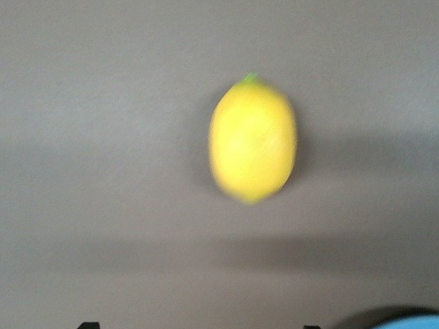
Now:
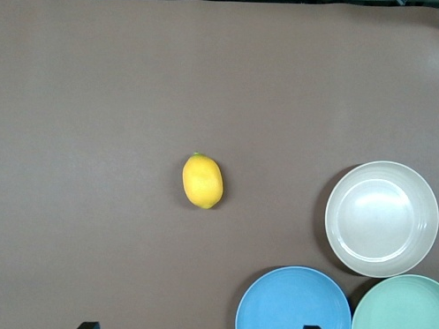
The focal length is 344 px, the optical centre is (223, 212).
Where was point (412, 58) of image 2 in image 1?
out of view
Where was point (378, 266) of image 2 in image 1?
out of view
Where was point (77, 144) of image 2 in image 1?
[11, 69]
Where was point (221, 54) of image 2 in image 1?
out of view
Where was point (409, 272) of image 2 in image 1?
out of view
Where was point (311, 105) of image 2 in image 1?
out of view
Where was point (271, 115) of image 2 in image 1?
out of view
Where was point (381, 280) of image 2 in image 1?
out of view
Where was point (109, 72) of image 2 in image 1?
out of view
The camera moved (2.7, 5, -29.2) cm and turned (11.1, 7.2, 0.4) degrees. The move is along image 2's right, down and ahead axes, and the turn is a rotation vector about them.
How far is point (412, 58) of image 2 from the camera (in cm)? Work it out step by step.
Match in image 1: out of view, so can't triangulate
Depth by eye ≈ 59.4 cm
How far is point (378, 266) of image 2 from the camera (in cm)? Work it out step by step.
Match in image 1: out of view, so can't triangulate
Depth by eye ≈ 58.0 cm
